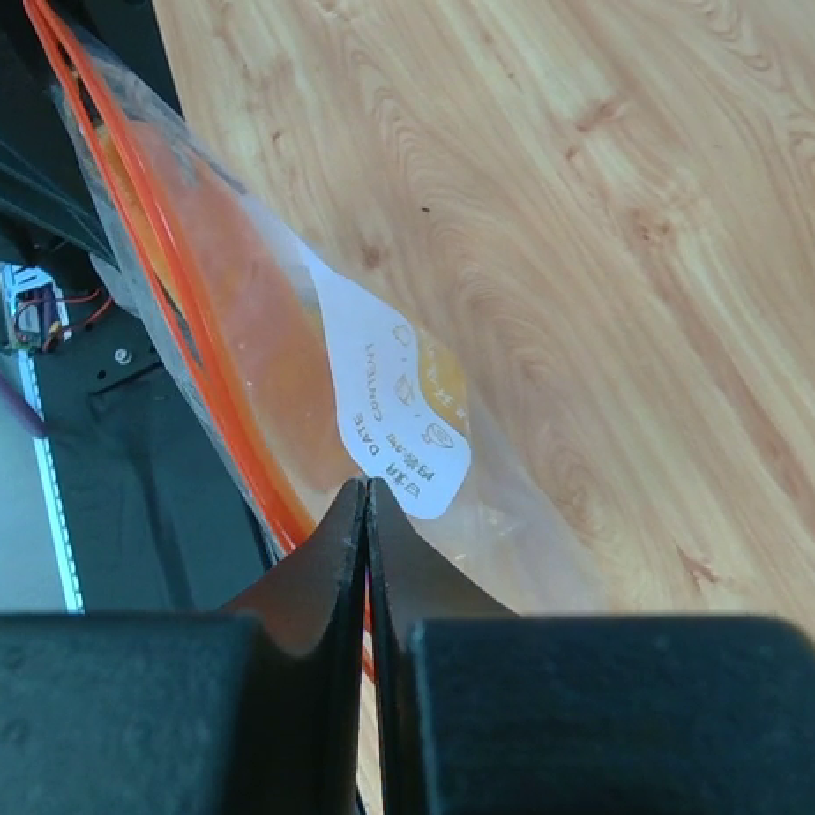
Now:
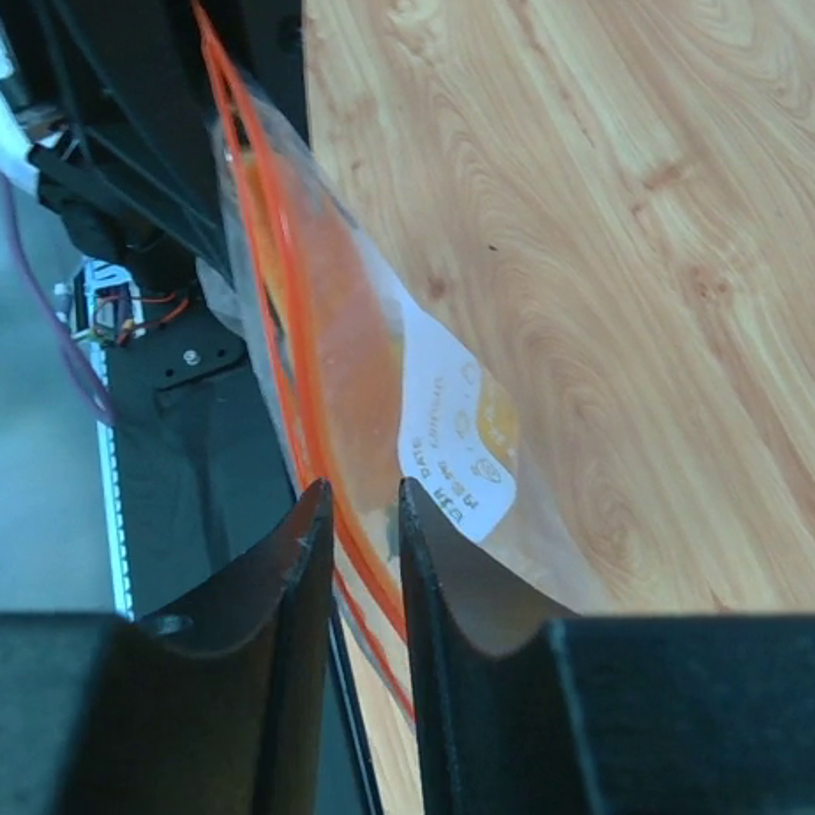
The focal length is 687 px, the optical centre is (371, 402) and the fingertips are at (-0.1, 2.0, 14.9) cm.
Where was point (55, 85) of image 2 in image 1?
out of view
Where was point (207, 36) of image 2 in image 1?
out of view
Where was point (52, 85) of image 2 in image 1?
out of view
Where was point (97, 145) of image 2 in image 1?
out of view
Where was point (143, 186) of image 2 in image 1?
[5, 179]
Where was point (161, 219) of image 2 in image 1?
[34, 214]
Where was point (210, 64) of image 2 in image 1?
[37, 24]
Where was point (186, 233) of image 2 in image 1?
[68, 226]
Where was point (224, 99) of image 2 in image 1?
[63, 65]
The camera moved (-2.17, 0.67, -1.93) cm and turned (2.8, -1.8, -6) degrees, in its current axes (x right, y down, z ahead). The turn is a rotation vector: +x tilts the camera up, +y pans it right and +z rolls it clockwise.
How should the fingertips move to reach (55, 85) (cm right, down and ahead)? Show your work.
Same point in image 1: out of view, so can't triangulate
Estimated depth ~ 19.3 cm
Right of the camera ~ -9.0 cm
Down from the camera ~ -9.1 cm
Offset = (right, down, depth) - fingertips = (-9.0, -9.1, 19.3) - (-0.1, 2.0, 14.9) = (-8.9, -11.1, 4.4) cm
Would closing now pinch that exact spot? no
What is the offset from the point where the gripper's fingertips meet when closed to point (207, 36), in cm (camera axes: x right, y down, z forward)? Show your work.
Same point in image 1: out of view, so can't triangulate
Estimated depth ~ 15.7 cm
Right of the camera = (x - centre x) * depth / focal length = (207 - 371) * 15.7 / 687 = -3.7 cm
Down from the camera = (y - centre y) * depth / focal length = (36 - 402) * 15.7 / 687 = -8.4 cm
Offset = (right, down, depth) - fingertips = (-3.7, -8.4, 15.7) - (-0.1, 2.0, 14.9) = (-3.6, -10.4, 0.8) cm
Would closing now pinch that exact spot? no
